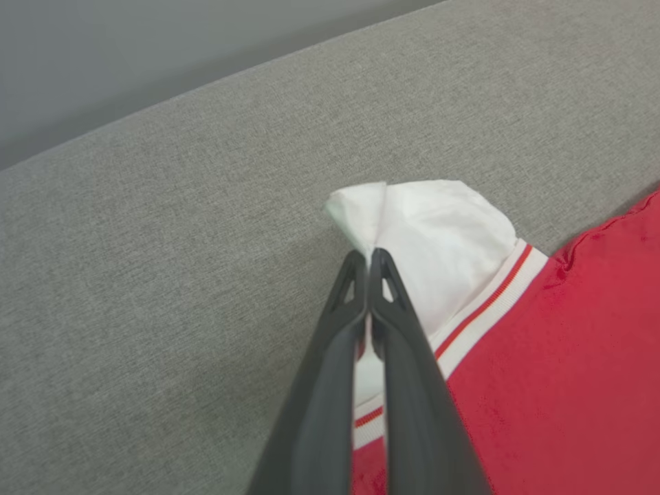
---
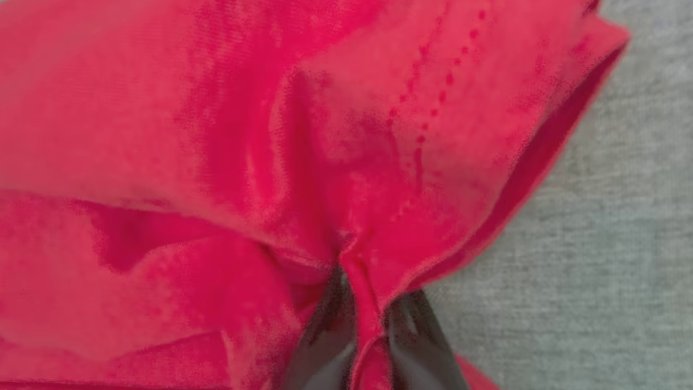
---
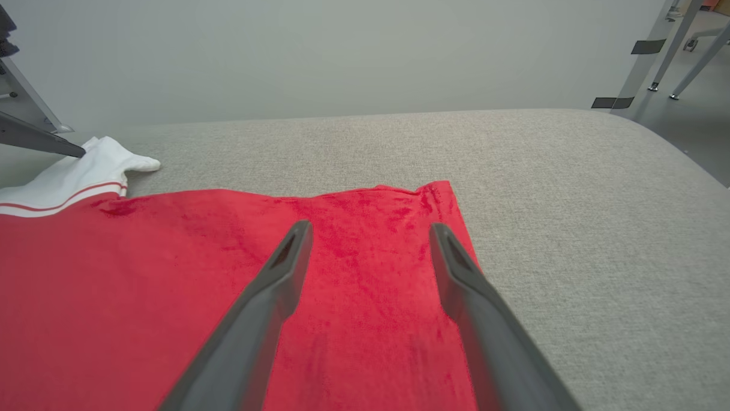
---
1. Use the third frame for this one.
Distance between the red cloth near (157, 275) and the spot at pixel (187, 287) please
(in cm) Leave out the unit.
2.7
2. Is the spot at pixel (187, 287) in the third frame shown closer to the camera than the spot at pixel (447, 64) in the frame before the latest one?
no
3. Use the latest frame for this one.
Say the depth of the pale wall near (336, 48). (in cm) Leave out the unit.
48.4
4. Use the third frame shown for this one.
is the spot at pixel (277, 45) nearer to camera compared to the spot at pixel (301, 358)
no
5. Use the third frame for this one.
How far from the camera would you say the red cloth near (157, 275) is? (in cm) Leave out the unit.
18.8
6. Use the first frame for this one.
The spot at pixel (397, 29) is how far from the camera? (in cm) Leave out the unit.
24.4
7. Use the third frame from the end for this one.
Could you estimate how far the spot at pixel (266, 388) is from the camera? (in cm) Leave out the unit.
16.0
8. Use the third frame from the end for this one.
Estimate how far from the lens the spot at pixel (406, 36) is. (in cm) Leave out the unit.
24.2
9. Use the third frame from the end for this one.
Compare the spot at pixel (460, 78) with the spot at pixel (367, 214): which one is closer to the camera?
spot at pixel (367, 214)
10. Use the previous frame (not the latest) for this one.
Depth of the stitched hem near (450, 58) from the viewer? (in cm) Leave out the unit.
8.0
